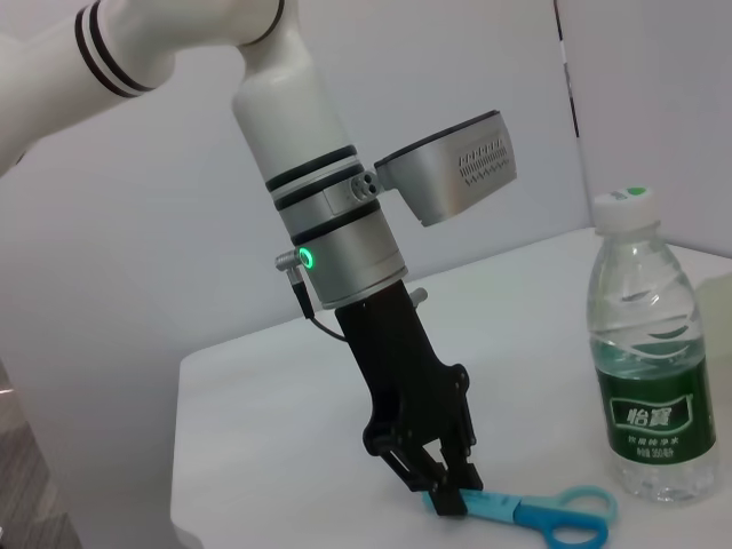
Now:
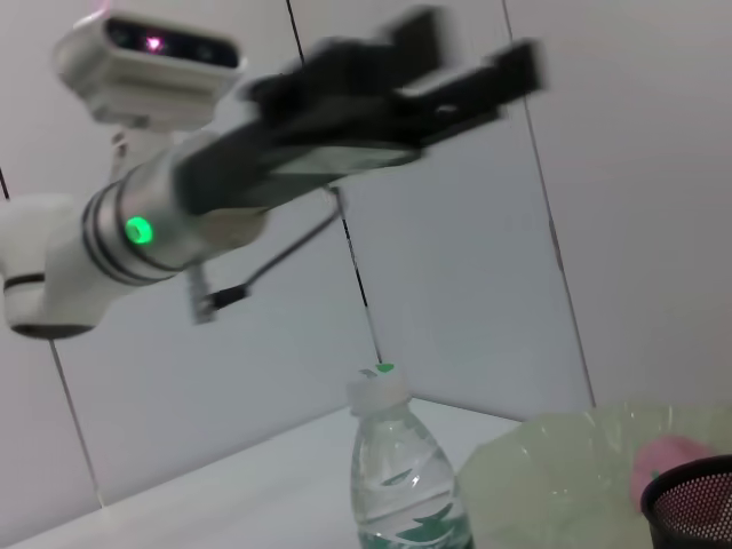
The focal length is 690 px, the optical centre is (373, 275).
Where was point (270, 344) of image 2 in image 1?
hidden
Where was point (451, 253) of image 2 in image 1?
[688, 80]
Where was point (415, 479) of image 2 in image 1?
[655, 298]
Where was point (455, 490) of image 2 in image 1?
[693, 314]
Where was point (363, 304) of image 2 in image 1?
[574, 135]
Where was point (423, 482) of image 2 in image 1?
[662, 303]
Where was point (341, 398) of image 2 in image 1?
[543, 229]
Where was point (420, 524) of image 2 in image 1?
[654, 339]
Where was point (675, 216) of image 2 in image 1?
out of view
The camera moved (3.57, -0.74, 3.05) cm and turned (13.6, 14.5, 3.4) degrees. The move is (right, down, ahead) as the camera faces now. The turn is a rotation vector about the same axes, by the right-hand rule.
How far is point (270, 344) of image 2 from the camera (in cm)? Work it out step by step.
Same point in image 1: hidden, so can't triangulate
Estimated depth ≈ 94.2 cm
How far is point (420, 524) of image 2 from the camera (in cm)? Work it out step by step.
Same point in image 1: (654, 339)
Lens distortion: small
Without the rotation = (654, 339) rotated by (-13.6, -14.5, -3.4) degrees = (481, 490)
Disparity in x = 481 − 420 = 61 px
Pixels from centre = 481 − 373 = 108 px
Depth = (focal length × move right − pixels from centre × move ahead) / disparity = (690 × 3.57 − 108 × 3.05) / 61 = (2463.3 − 329.4) / 61 = 2133.9 / 61 = 35.0 cm
